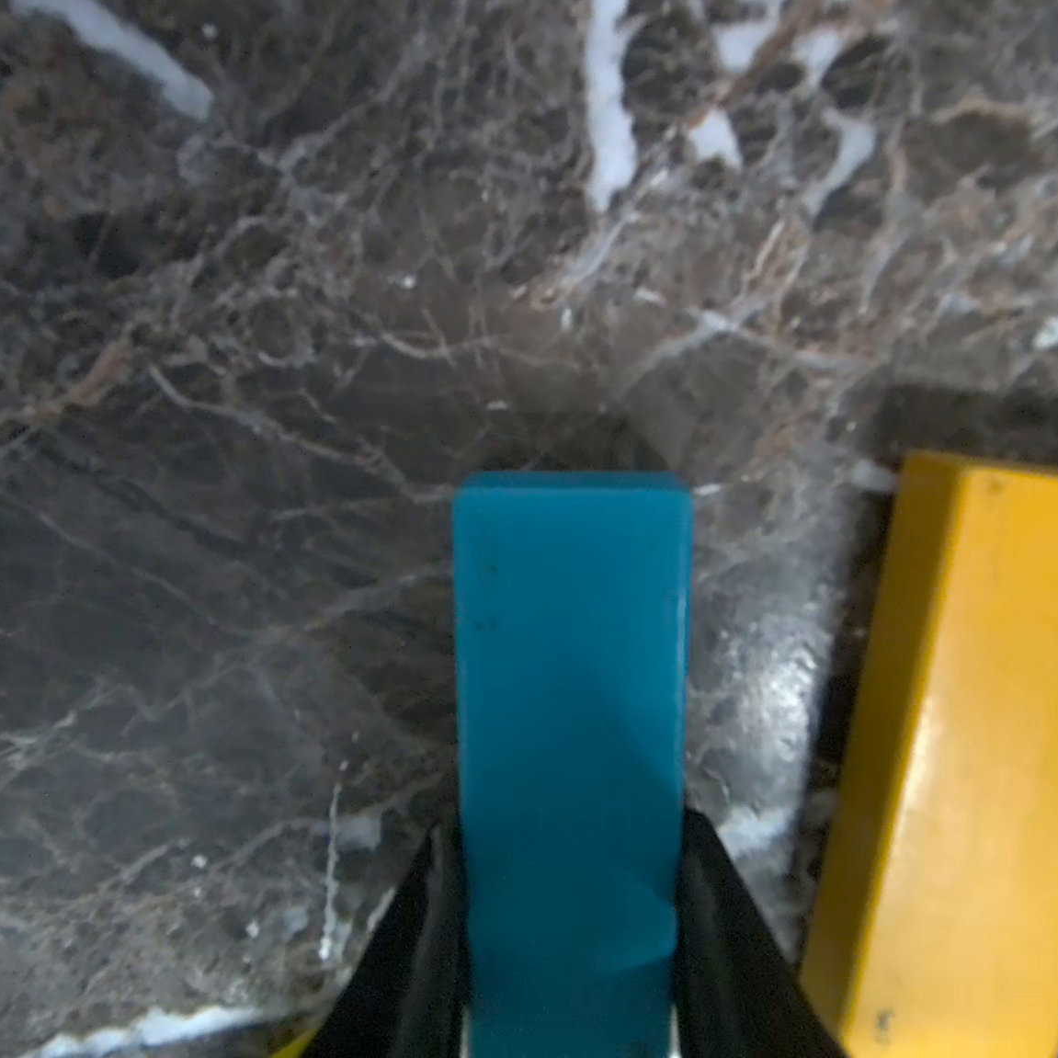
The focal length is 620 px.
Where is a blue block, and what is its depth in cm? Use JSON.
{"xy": [574, 546], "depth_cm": 7.5}
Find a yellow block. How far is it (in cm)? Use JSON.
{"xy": [1040, 569], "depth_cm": 7.3}
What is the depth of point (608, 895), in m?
0.080
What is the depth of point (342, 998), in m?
0.062
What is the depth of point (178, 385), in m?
0.089
